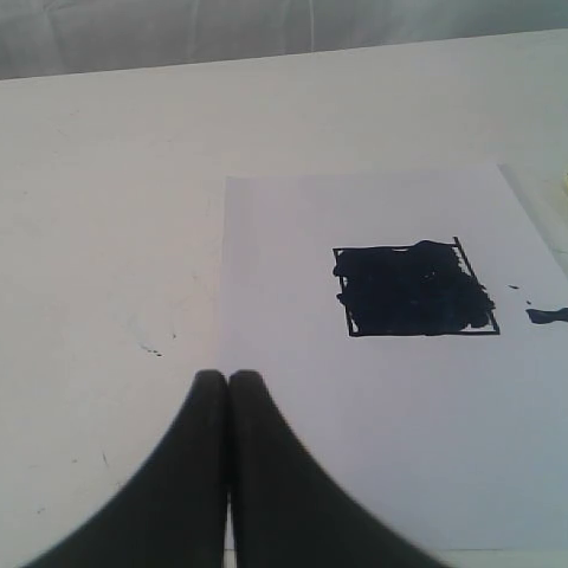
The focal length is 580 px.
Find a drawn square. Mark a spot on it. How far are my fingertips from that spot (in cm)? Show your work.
Where the fingertips would meet: pixel (227, 412), depth ≈ 12.0 cm
Drawn square: pixel (419, 289), depth ≈ 35.9 cm
Forward = object depth - fingertip depth = 35.9 - 12.0 = 23.9 cm
Right of the fingertips ≈ 12.1 cm
Down from the fingertips ≈ -1.2 cm
Distance = sqrt(forward^2 + right^2 + down^2) = sqrt(23.9^2 + 12.1^2 + (-1.2)^2) = 26.8 cm
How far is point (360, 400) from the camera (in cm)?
29.7
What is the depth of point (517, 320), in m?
0.333
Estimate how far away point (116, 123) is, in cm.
58.1
